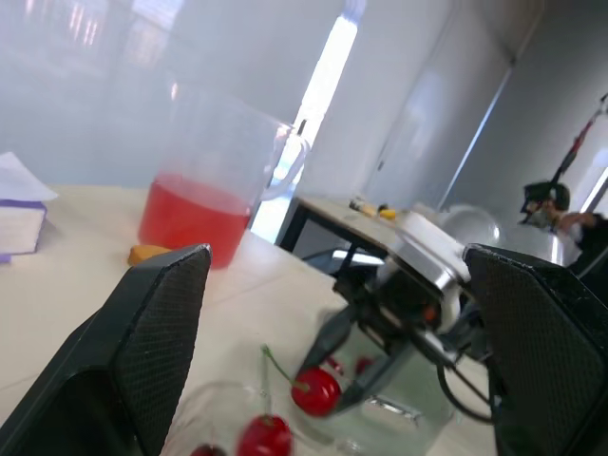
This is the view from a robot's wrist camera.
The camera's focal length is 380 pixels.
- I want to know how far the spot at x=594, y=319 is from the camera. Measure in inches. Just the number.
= 2.4
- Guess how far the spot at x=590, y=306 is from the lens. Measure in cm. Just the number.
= 6.4
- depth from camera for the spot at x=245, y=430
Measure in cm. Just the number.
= 26.9
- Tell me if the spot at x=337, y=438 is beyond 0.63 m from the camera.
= No.
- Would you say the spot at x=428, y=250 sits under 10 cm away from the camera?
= No.
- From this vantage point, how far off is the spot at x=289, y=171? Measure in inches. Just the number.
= 25.5
